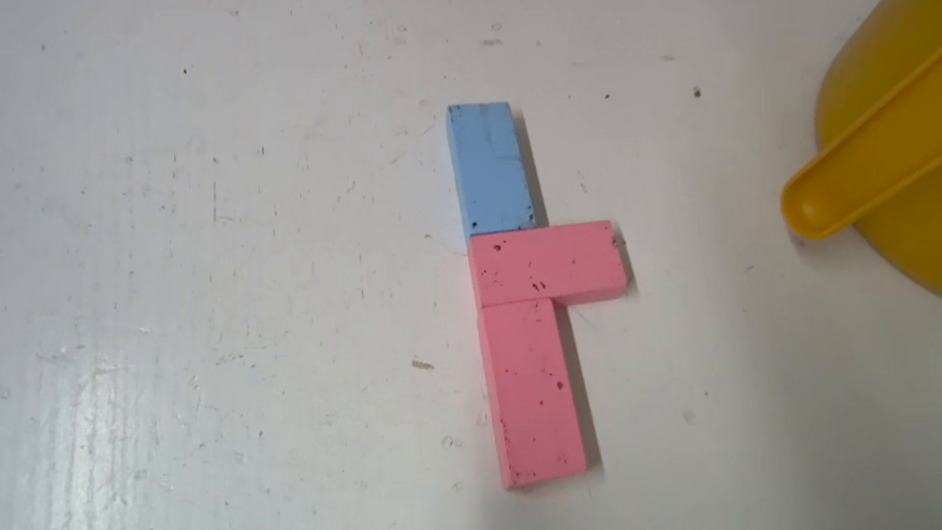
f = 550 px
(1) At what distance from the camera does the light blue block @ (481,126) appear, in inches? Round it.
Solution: About 9in.
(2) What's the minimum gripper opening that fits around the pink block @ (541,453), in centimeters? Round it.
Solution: About 3cm.
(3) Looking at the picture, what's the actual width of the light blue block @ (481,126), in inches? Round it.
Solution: About 1in.
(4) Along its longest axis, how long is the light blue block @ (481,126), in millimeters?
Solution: About 57mm.
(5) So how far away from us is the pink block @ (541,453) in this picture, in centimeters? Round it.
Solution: About 19cm.
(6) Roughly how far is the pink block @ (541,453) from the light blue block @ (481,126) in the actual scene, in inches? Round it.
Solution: About 5in.
